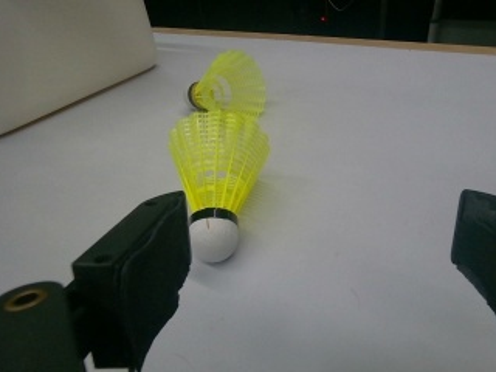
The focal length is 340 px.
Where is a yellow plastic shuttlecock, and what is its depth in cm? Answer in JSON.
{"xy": [219, 140], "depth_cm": 19.6}
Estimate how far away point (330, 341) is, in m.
0.146
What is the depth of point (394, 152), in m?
0.255
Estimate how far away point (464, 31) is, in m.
1.433
